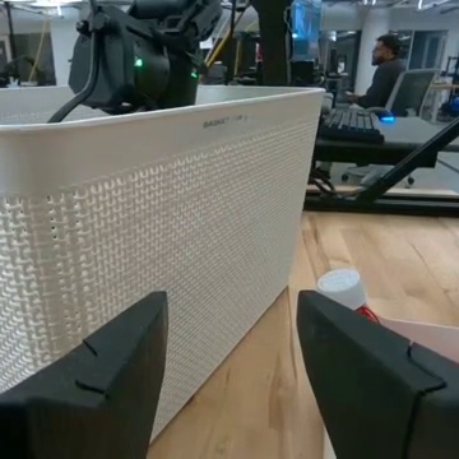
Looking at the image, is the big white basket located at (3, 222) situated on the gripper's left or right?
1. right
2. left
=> 2.
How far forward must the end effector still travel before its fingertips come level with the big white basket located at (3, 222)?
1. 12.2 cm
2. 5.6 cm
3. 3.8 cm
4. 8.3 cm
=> 2.
